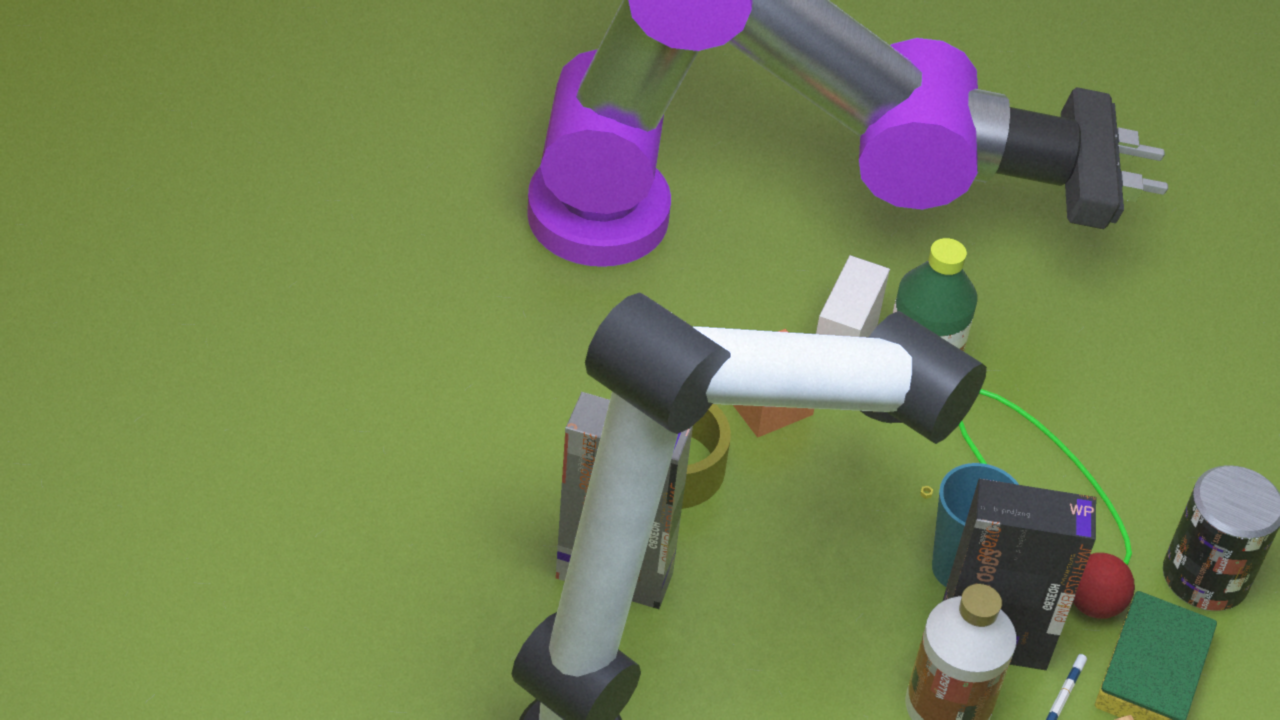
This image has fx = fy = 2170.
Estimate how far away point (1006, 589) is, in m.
1.69
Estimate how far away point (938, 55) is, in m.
1.91
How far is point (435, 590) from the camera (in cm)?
177.2
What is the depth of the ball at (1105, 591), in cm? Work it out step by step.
True size ≈ 5.2 cm
Endpoints: (1096, 617), (1118, 557)
Size in the image = √((1118 − 1096)² + (617 − 557)²) = 64 px
Depth = focal length × true size ÷ size in the image = 2170 × 5.2 ÷ 64 = 176.3 cm
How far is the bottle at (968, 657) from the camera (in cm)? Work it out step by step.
True size ≈ 6.8 cm
Endpoints: (920, 643), (1007, 669)
Size in the image = √((1007 − 920)² + (669 − 643)²) = 91 px
Depth = focal length × true size ÷ size in the image = 2170 × 6.8 ÷ 91 = 162.2 cm
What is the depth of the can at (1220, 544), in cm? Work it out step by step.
True size ≈ 12.5 cm
Endpoints: (1195, 606), (1252, 470)
Size in the image = √((1252 − 1195)² + (606 − 470)²) = 147 px
Depth = focal length × true size ÷ size in the image = 2170 × 12.5 ÷ 147 = 184.5 cm
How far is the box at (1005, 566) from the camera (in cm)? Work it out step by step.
True size ≈ 9.7 cm
Endpoints: (957, 552), (1077, 588)
Size in the image = √((1077 − 957)² + (588 − 552)²) = 125 px
Depth = focal length × true size ÷ size in the image = 2170 × 9.7 ÷ 125 = 168.4 cm
